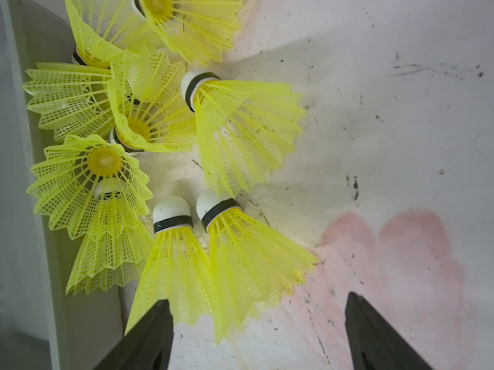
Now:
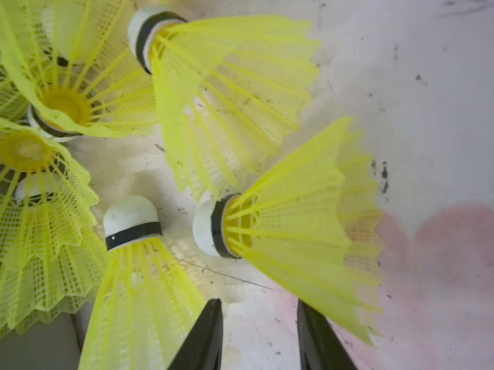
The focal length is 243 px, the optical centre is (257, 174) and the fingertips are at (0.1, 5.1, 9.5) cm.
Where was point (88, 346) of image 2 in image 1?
[139, 294]
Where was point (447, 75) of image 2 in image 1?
[397, 115]
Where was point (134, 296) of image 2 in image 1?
[171, 264]
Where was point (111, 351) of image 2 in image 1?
[155, 298]
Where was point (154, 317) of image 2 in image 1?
[184, 279]
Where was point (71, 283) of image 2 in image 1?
[128, 254]
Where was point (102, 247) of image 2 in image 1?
[151, 231]
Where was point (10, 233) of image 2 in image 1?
[92, 216]
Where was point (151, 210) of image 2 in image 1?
[186, 207]
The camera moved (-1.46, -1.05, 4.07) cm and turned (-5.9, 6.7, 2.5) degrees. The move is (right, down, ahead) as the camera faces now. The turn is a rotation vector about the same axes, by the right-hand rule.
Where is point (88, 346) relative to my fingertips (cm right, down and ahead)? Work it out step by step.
In image 1: (139, 294)
Lens distortion: small
With the camera's turn undone = (139, 294) rotated by (5.9, -6.7, -2.5) degrees = (113, 276)
Disparity in y = 276 − 346 = -70 px
Pixels from centre = 276 − 174 = 102 px
Depth = (focal length × move down − pixels from centre × move ahead) ÷ disparity = (243 × (-1.05) − 102 × 4.07) ÷ (-70) = (-255.15 − 415.14) ÷ (-70) = -670.29 ÷ (-70) = 9.6 cm
Right of the camera ≈ -6.7 cm
Down from the camera ≈ 6.4 cm
Offset = (right, down, depth) − fingertips = (-6.7, 6.4, 9.6) − (0.1, 5.1, 9.5) = (-6.8, 1.3, 0.1) cm
Between the fingers? no
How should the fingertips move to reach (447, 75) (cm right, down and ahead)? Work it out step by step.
In image 1: (397, 115)
Lens distortion: small
With the camera's turn undone = (397, 115) rotated by (5.9, -6.7, -2.5) degrees = (362, 87)
Disparity in x = 362 − 447 = -85 px
Pixels from centre = 362 − 257 = 105 px
Depth = (focal length × move right − pixels from centre × move ahead) ÷ disparity = (243 × (-1.46) − 105 × 4.07) ÷ (-85) = (-354.78 − 427.35) ÷ (-85) = -782.13 ÷ (-85) = 9.2 cm
Right of the camera ≈ 7.2 cm
Down from the camera ≈ -3.5 cm
Offset = (right, down, depth) − fingertips = (7.2, -3.5, 9.2) − (0.1, 5.1, 9.5) = (7.1, -8.6, -0.3) cm
Between the fingers? no
